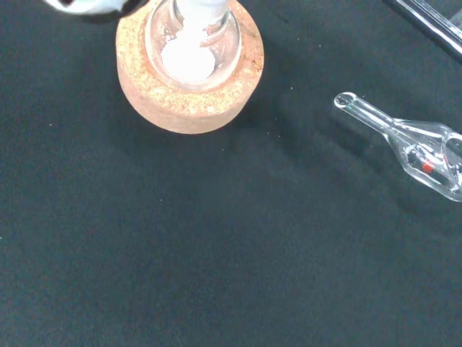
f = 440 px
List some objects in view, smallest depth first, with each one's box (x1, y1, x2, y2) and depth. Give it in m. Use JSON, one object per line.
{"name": "cork ring stand", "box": [116, 0, 264, 134], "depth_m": 0.225}
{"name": "clear glass tube", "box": [334, 93, 462, 202], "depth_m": 0.269}
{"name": "clear glass tube", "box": [394, 0, 462, 54], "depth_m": 0.314}

